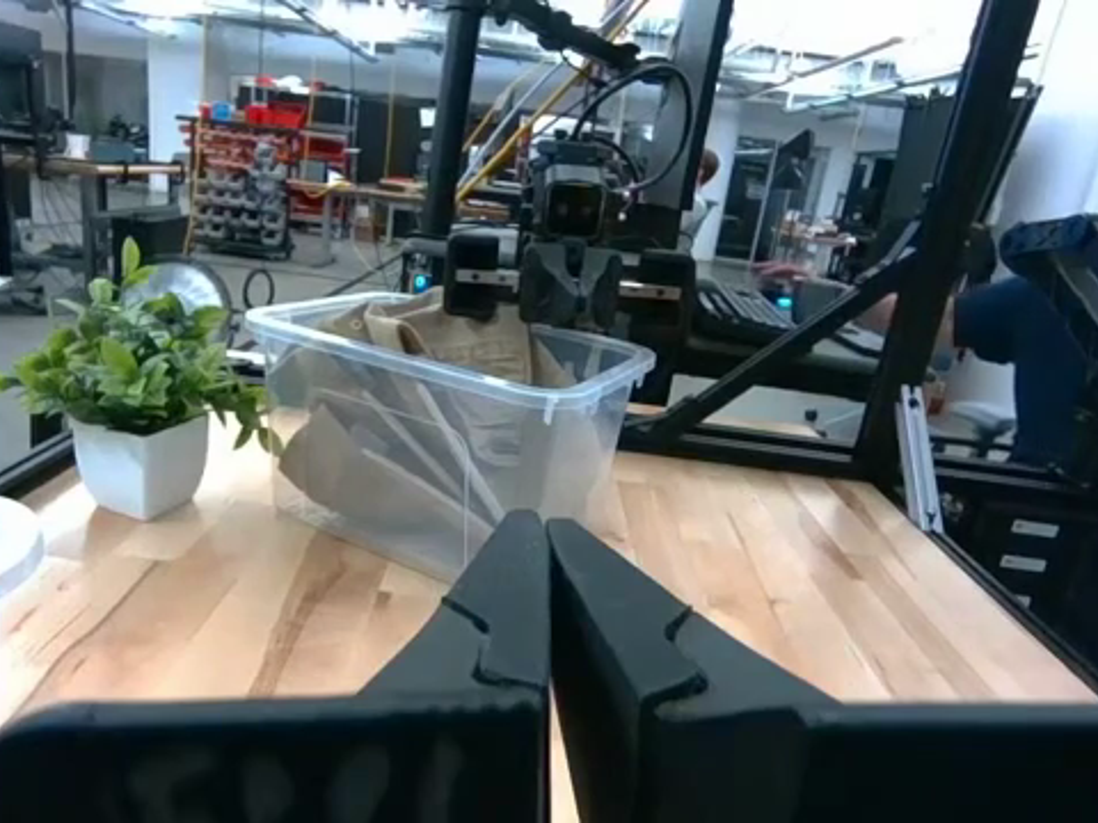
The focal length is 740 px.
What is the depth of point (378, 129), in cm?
455.5
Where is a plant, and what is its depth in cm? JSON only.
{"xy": [129, 373], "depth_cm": 49.3}
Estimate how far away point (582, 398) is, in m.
0.474
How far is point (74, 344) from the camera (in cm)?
51.5
